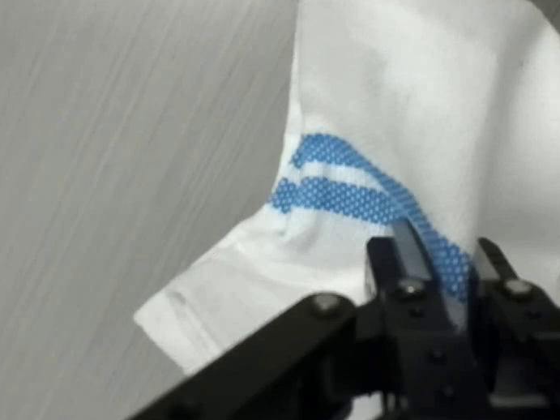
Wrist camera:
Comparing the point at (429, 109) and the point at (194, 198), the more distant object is the point at (194, 198).
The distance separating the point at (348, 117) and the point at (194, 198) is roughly 10.1 centimetres.
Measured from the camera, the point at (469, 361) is 9.6 centimetres away.
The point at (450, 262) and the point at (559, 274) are 6.0 centimetres apart.
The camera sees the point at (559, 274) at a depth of 18.6 centimetres.
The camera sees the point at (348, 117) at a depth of 18.4 centimetres.
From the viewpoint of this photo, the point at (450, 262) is 14.8 centimetres away.
